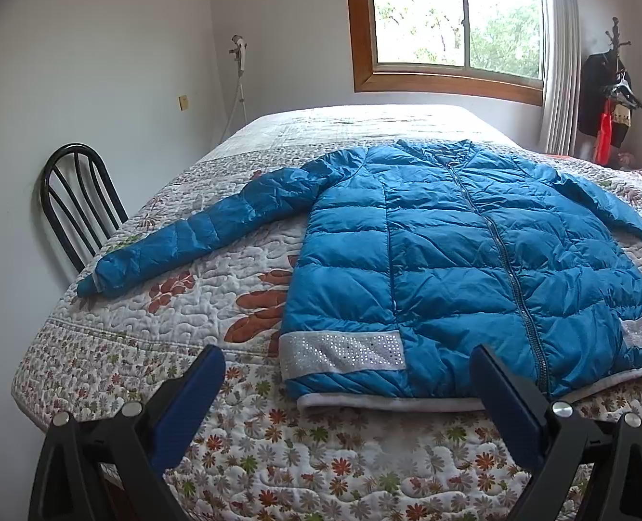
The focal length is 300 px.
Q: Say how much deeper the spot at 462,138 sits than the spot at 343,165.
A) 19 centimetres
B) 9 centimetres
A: A
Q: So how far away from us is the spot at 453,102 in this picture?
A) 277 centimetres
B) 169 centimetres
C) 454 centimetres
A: B
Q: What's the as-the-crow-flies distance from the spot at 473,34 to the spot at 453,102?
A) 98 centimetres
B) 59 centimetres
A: B
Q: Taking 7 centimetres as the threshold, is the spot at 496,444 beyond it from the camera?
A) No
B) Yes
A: B
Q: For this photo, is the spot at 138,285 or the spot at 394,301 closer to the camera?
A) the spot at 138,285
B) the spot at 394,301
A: B
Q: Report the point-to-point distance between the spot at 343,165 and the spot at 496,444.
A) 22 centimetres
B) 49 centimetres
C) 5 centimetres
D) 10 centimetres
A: B
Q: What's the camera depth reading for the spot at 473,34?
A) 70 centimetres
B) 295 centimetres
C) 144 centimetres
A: C
